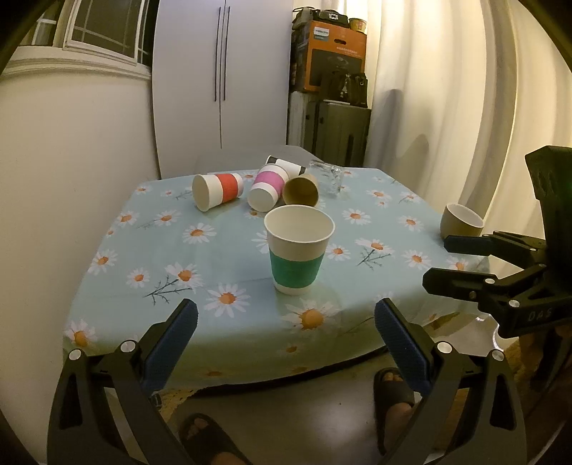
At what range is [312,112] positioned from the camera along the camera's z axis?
1208 mm

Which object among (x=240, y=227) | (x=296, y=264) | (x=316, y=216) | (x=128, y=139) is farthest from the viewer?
(x=128, y=139)

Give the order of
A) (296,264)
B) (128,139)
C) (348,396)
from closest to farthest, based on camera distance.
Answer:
(296,264), (348,396), (128,139)

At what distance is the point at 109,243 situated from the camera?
0.316 metres

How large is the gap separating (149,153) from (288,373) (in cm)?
159.6

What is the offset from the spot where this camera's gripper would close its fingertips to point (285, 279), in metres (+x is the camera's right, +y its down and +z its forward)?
(-0.003, 0.011, 0.119)

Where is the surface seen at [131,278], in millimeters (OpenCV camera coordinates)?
(-228, 57, 260)

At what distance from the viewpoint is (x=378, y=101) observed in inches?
40.26

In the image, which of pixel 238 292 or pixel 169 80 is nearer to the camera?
pixel 238 292

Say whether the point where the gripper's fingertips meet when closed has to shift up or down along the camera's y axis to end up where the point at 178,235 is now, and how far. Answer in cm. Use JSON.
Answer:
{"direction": "up", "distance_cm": 4.2}

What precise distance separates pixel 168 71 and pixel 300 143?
111.0 cm

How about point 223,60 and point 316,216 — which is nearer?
point 316,216

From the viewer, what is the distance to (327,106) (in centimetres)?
106.7

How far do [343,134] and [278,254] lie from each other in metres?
1.190

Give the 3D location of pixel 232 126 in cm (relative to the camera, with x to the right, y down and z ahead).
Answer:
(-40.1, -82.0, 142.1)

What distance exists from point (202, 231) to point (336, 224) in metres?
0.241

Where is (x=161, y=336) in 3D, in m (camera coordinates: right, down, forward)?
(-0.051, 0.039, 0.073)

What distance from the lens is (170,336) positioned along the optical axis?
0.078 meters

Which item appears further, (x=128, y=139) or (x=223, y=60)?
(x=223, y=60)

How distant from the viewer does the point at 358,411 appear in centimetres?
44.4

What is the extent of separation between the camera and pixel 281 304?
0.254 metres

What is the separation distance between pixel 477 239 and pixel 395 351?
163 millimetres

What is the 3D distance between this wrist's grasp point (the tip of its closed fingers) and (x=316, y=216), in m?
0.145

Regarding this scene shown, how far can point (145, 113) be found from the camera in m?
1.092

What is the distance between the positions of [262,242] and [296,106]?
140.2 cm

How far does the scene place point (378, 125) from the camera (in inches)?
42.54

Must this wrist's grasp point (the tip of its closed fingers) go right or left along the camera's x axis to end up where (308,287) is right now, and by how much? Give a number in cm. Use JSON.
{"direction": "right", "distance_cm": 2.6}
